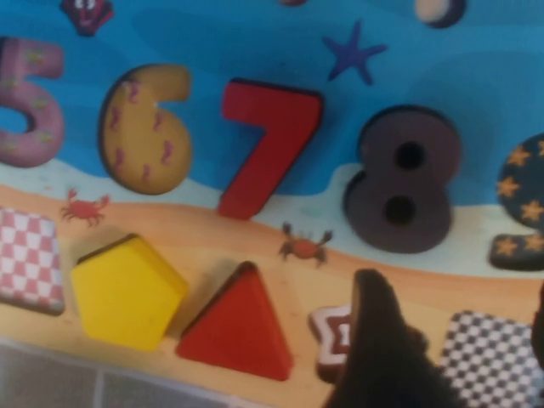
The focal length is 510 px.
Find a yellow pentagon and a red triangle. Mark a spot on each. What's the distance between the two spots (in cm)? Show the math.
Yellow pentagon: pixel (128, 290), depth ≈ 16.0 cm
Red triangle: pixel (239, 326), depth ≈ 16.0 cm
Offset across the image ≈ 3.6 cm
Depth offset = 16.0 - 16.0 = 0.0 cm
Total distance = √(offset across the image² + depth offset²) = √(3.6² + 0.0²) = 3.6 cm
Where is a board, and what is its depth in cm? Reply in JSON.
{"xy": [256, 35], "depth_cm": 14.2}
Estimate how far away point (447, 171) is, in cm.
13.7
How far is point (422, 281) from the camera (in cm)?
15.0
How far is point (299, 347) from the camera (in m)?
0.162
